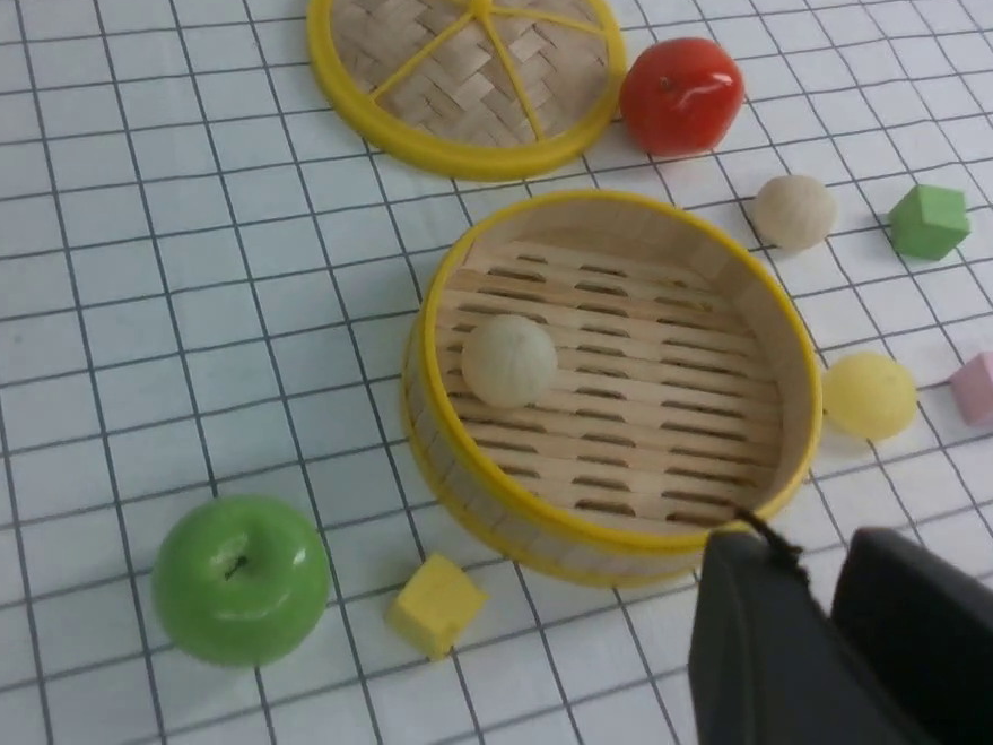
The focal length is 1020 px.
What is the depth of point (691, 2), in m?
0.81
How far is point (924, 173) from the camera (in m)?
0.76
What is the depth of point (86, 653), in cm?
48.5
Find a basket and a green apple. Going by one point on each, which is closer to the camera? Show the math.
Basket: at (589, 481), depth ~ 55.2 cm
Green apple: at (242, 568), depth ~ 45.3 cm
Compare the depths: 45.3 < 55.2
Answer: green apple
